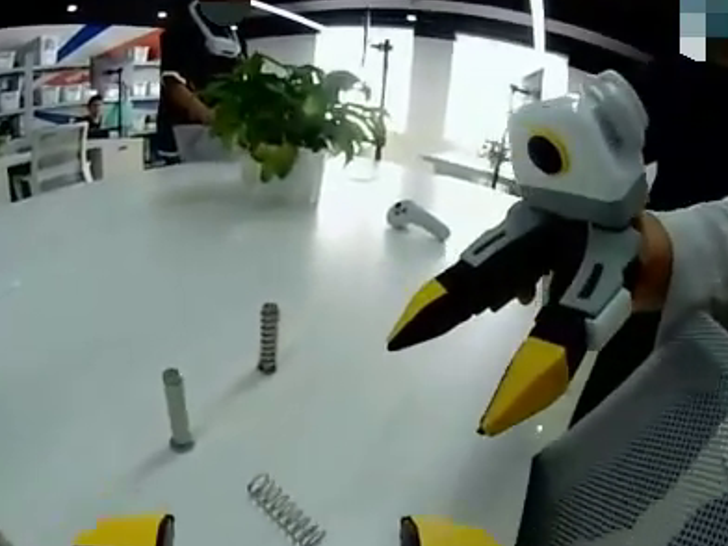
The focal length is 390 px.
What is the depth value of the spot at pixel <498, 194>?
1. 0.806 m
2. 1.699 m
2
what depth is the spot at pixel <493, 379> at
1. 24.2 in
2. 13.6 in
2
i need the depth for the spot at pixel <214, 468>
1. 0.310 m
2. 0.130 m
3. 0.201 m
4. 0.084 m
3
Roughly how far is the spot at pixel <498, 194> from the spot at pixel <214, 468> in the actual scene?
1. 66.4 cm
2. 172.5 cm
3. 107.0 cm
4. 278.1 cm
2
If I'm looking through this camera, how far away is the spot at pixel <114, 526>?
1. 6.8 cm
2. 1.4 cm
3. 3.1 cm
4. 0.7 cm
1
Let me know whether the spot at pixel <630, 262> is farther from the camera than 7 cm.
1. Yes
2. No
1
